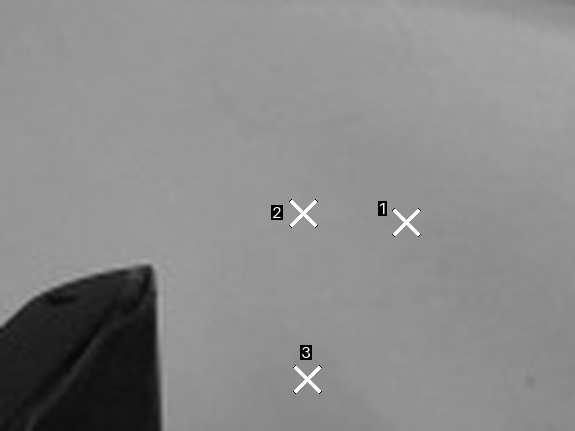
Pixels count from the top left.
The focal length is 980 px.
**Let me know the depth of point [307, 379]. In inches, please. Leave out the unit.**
5.8

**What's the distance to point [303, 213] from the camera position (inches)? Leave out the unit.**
6.6

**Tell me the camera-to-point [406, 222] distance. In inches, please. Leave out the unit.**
6.4

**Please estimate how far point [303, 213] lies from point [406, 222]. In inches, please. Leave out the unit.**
0.7

